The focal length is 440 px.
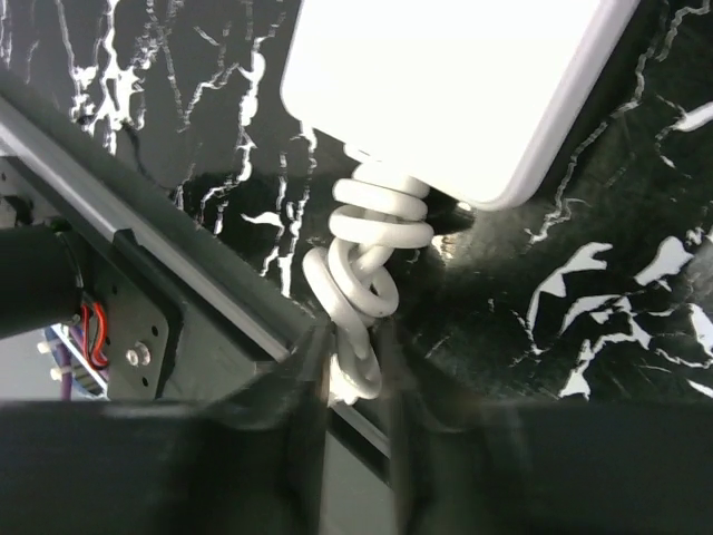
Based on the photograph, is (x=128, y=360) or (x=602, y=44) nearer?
(x=602, y=44)

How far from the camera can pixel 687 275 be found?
0.369ft

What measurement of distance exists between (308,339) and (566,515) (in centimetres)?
9.8

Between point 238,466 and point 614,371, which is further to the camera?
point 614,371

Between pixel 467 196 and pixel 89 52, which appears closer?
pixel 467 196

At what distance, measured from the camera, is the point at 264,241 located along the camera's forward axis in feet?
0.63

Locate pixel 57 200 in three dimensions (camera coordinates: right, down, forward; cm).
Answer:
(-19.3, -4.6, 27.4)

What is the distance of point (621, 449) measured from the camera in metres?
0.03

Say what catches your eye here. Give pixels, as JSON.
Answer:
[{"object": "coiled white cable", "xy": [368, 279]}]

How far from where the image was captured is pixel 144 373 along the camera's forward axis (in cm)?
25.8

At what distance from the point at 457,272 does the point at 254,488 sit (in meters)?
0.10

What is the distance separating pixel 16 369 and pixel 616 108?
0.48 m

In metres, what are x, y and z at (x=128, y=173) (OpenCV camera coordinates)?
(-0.129, -0.055, 0.240)

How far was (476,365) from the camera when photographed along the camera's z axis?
0.493 feet

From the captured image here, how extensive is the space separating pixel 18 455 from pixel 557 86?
0.11 meters

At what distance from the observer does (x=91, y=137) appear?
250mm

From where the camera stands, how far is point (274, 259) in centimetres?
19.1

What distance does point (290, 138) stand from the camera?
6.81 inches
